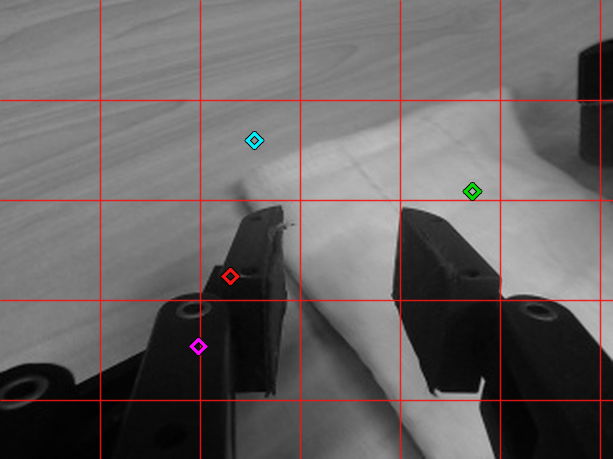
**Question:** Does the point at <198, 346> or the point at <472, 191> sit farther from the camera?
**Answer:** The point at <472, 191>.

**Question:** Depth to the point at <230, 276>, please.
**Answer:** 7.3 cm.

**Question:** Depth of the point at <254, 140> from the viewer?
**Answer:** 16.7 cm.

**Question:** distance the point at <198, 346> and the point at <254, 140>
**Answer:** 11.8 cm.

